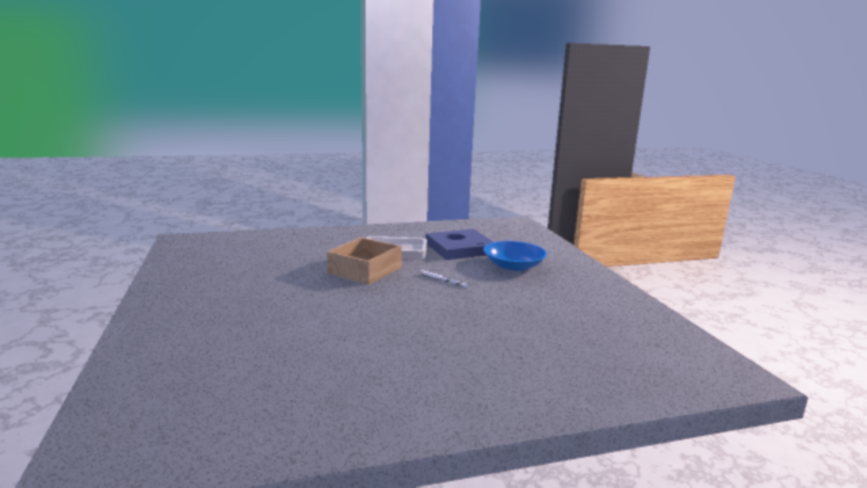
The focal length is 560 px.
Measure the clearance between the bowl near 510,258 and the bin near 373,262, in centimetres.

13.5 centimeters

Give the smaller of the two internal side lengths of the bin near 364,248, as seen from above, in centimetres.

7.2 centimeters

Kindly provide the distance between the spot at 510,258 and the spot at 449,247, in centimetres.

10.5 centimeters

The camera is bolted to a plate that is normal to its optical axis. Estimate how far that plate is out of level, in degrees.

71 deg

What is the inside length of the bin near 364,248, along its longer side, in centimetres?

8.0 centimeters

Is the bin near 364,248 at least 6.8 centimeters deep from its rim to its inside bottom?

No

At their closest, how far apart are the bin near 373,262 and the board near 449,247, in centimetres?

8.2 centimeters

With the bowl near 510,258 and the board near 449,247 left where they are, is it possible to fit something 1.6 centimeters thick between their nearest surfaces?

No

